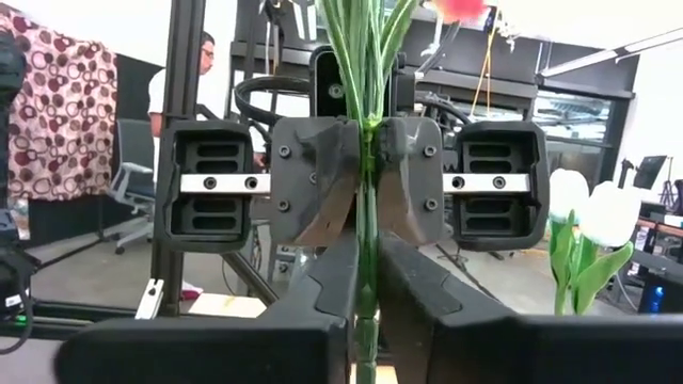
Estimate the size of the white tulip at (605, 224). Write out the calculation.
Physical span ~ 4.4 cm
Endpoints: (597, 244), (620, 189)
Apparent span = sqrt((620 - 597)**2 + (244 - 189)**2) = 60 px
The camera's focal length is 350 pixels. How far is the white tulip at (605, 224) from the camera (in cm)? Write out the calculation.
Distance = focal length * physical span / apparent span = 350 * 4.4 / 60 = 25.7 cm
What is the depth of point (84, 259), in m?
3.007
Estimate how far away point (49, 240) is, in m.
3.133
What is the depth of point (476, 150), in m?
0.168
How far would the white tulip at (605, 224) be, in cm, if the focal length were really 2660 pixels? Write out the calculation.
Distance = focal length * physical span / apparent span = 2660 * 4.4 / 60 = 195.1 cm
